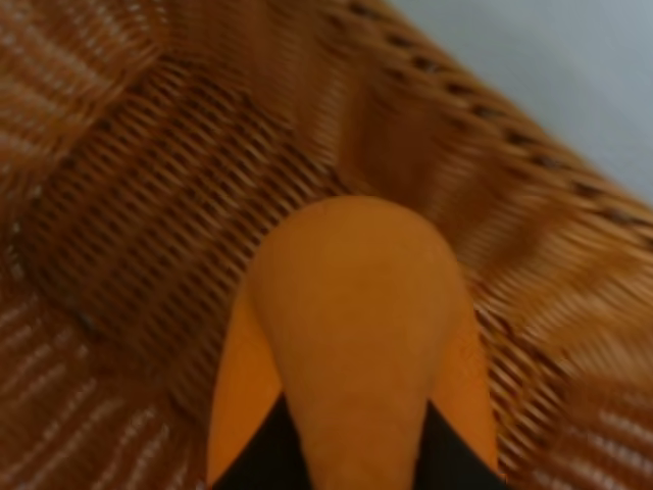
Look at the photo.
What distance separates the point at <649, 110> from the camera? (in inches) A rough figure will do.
10

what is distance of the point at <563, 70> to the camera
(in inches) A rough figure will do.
10

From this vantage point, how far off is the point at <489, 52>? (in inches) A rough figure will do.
10

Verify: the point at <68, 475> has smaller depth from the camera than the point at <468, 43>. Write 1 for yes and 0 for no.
1

